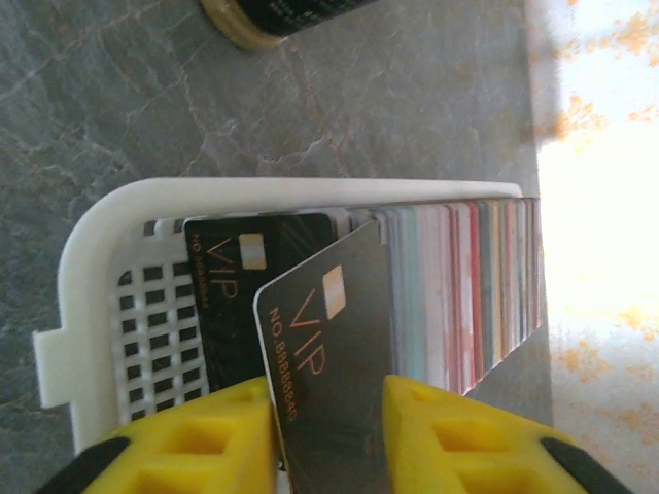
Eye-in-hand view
Suppose wrapping paper unrolled sideways across the frame reached the dark grey VIP card at column 335, row 341 first and the black VIP card at column 232, row 293 second. Which edge, left or right, did it start at? Right.
To wedge a folded napkin into the gap between the dark grey VIP card at column 335, row 341 and the black VIP card at column 232, row 293, which side of the dark grey VIP card at column 335, row 341 should it go against, from the camera's view: right or left? Left.
